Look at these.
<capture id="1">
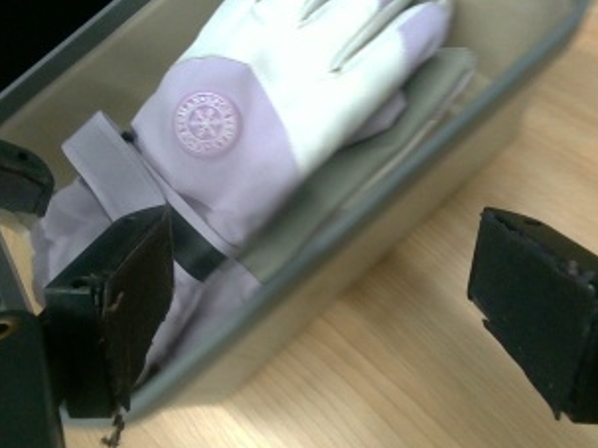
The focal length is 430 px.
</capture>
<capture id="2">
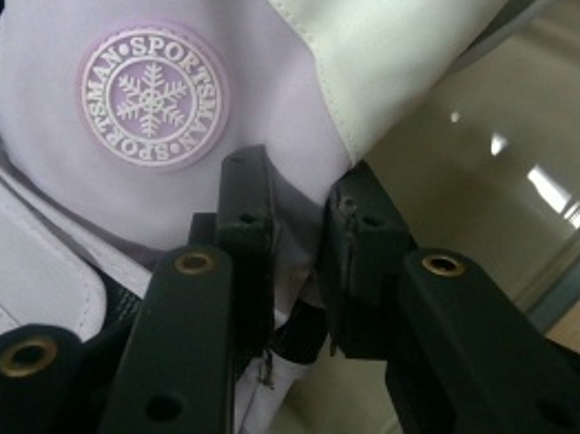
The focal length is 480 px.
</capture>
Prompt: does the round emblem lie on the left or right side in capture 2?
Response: Left.

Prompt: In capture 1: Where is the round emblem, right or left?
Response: Left.

